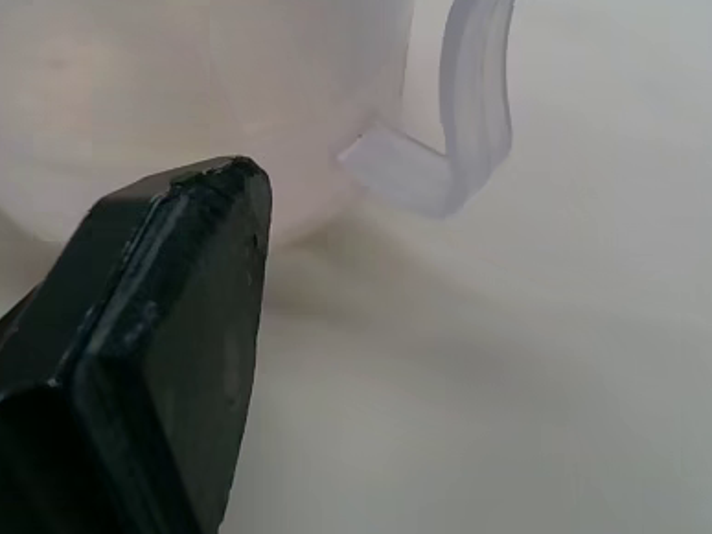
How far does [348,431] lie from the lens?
110mm

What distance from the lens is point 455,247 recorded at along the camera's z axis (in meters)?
0.127

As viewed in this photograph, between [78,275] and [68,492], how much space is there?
1.7cm

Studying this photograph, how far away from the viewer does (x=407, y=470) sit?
0.108m

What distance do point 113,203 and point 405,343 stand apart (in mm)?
60

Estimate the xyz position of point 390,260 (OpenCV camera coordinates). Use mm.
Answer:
(6, -1, 127)

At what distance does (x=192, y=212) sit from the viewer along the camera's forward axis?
0.073 m

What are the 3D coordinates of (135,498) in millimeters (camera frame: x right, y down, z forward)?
(-18, 19, 64)

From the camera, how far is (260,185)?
0.095 meters

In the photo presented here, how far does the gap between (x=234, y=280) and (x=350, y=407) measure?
0.039m

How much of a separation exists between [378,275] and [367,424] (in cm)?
2.6

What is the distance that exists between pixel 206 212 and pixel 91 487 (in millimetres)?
27

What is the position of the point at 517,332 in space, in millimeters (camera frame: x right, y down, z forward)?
(27, 11, 122)

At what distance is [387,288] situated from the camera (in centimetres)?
12.4

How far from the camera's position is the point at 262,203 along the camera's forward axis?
0.096 m

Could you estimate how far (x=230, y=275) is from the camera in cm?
8.0

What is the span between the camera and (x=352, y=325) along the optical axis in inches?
4.75
